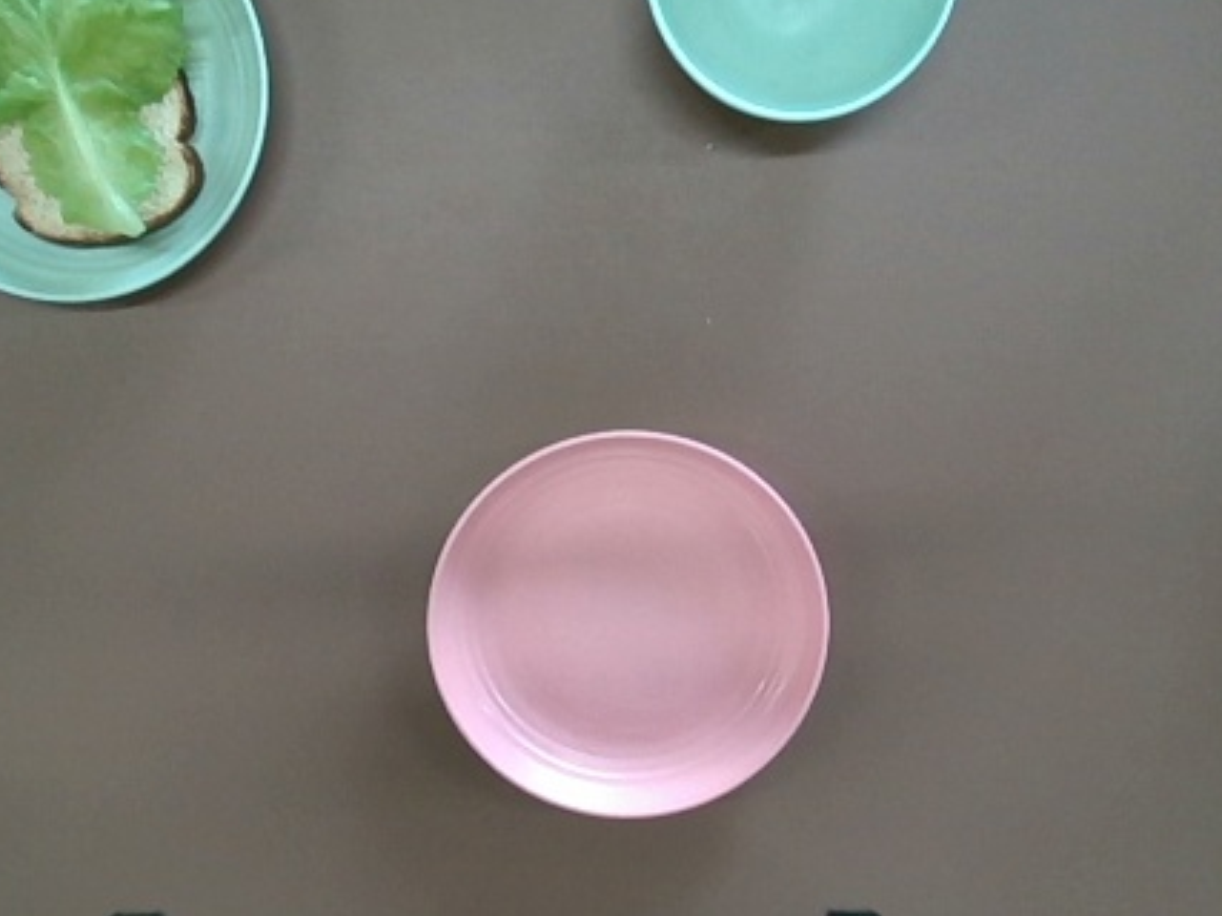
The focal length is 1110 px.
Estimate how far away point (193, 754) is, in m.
0.589
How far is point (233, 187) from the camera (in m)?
0.528
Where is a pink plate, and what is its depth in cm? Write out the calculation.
Pixel: (628, 608)
Opposite edges: (490, 485), (765, 761)
Size in pixels = √((765 - 490)² + (761 - 485)²) = 390 px
True size ≈ 19.4 cm
Depth = focal length · true size / size in pixels = 1110 · 19.4 / 390 = 55.2 cm
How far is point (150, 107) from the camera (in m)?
0.516
